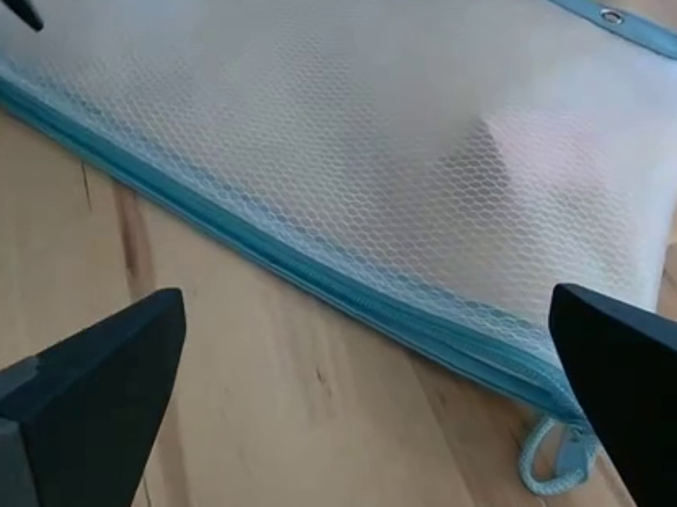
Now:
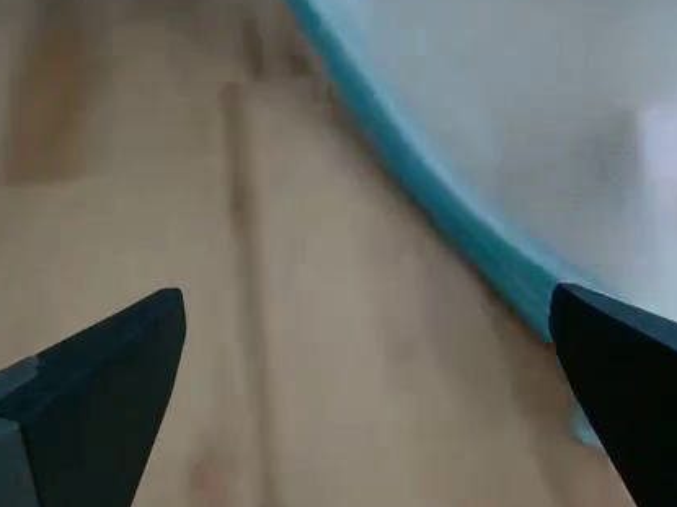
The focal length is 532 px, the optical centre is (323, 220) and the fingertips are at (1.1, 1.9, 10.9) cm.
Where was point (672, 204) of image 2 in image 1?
[547, 201]
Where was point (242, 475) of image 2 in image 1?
out of view
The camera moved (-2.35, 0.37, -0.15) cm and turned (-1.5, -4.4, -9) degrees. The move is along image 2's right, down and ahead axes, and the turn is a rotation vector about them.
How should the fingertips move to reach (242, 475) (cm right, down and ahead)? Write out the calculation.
In image 1: out of view, so can't triangulate
Depth by eye ≈ 15.9 cm
Right of the camera = (x - centre x) * depth / focal length = (242 - 323) * 15.9 / 532 = -2.4 cm
Down from the camera = (y - centre y) * depth / focal length = (475 - 220) * 15.9 / 532 = 7.6 cm
From the fingertips = (right, down, depth) - fingertips = (-2.4, 7.6, 15.9) - (1.1, 1.9, 10.9) = (-3.5, 5.7, 5.0) cm
If I closed now, would that point be between the fingertips? no
